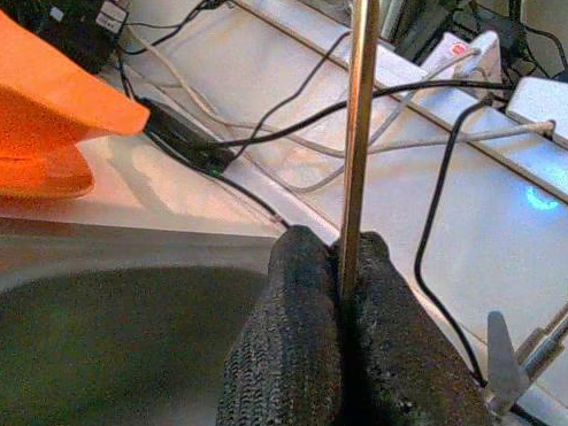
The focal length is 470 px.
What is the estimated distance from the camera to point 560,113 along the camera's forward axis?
1.336ft

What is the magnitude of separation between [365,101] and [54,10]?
67.2 centimetres

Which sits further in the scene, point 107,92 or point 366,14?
point 107,92

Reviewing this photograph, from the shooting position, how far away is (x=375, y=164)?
51.7 cm

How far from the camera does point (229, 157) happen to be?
1.921ft

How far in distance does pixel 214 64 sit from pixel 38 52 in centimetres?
29.9

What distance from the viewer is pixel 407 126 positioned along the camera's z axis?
1.634ft

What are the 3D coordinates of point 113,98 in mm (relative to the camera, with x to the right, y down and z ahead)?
(-130, -87, 355)

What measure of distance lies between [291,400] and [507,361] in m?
0.372

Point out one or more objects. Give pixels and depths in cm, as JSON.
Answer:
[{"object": "brass-coloured spoon", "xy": [361, 98], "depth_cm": 6.9}]

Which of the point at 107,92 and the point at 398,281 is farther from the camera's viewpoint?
the point at 107,92

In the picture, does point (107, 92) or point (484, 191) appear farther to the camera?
point (484, 191)

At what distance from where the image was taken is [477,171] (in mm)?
469

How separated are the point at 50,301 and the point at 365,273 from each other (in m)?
0.211

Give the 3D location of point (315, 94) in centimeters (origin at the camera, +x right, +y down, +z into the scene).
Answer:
(3.8, -14.3, 55.8)

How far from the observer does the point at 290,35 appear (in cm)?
58.4

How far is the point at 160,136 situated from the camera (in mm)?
565

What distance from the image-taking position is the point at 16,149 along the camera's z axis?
0.269m
